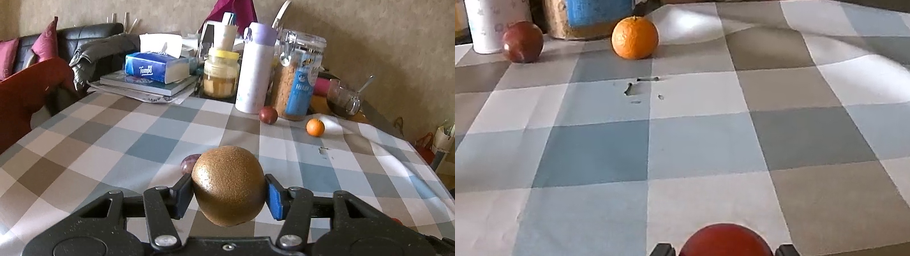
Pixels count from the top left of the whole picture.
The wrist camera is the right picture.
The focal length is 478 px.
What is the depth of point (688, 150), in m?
0.267
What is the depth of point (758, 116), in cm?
30.1
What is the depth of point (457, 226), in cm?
21.1
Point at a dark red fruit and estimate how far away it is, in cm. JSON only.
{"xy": [523, 43], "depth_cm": 36.6}
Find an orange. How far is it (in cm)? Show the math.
Position in the image: (634, 38)
Edge pixels: (611, 38), (659, 38)
Size in pixels = 659 − 611 = 48 px
True size ≈ 3.9 cm
Depth = focal length × true size / size in pixels = 478 × 3.9 / 48 = 38.8 cm
